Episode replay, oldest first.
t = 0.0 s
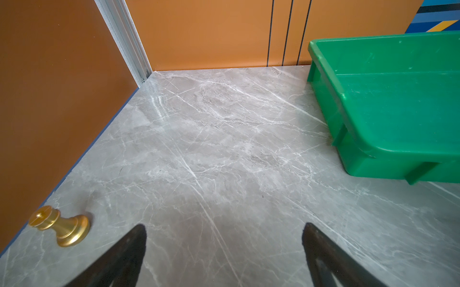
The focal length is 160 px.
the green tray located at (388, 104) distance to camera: 25.2 centimeters.
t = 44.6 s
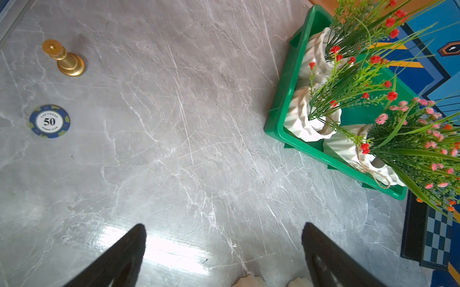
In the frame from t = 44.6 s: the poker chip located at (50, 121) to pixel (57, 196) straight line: 9.2 centimeters.
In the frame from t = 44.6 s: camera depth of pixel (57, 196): 21.0 centimeters.
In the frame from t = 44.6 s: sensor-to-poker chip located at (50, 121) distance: 20.9 centimeters.
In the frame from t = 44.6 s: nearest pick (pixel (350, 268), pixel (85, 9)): Pixel (350, 268).
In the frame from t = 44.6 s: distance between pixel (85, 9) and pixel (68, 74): 9.4 centimeters.
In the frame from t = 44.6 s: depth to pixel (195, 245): 26.6 centimeters.
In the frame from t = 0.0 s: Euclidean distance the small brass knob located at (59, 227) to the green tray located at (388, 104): 44.5 centimeters.
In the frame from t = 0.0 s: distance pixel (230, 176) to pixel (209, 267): 8.8 centimeters.
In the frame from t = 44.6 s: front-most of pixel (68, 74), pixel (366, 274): Pixel (366, 274).
